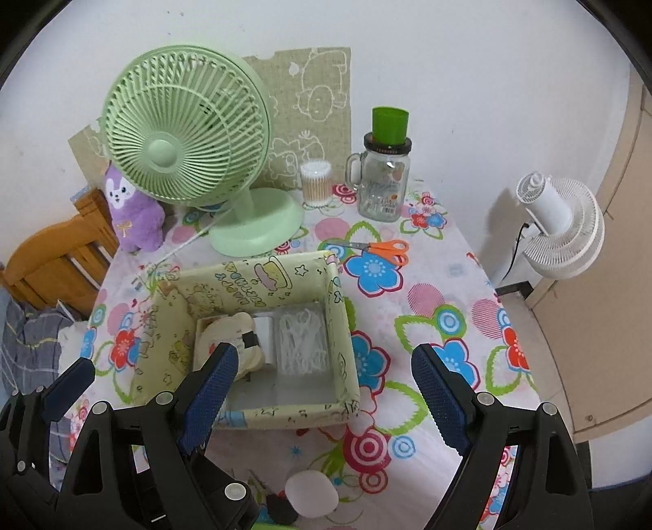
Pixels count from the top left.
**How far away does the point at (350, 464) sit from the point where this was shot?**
203 mm

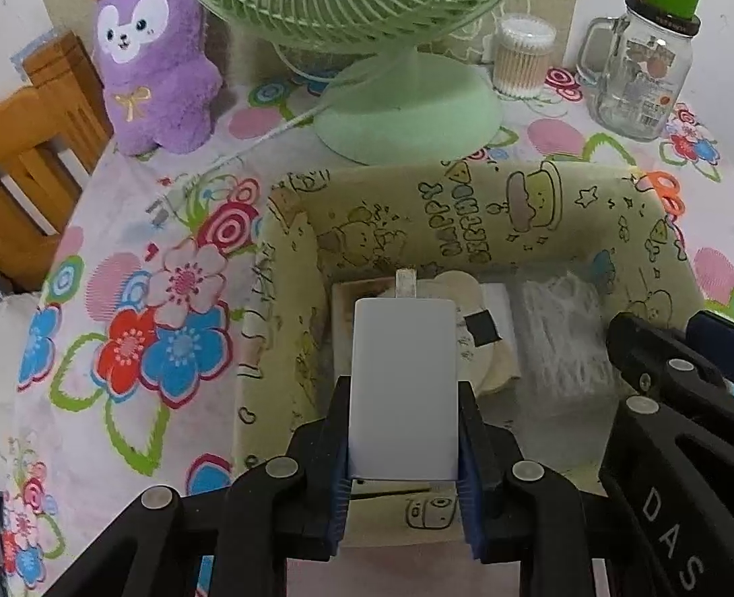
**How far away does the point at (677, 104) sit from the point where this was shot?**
350 mm

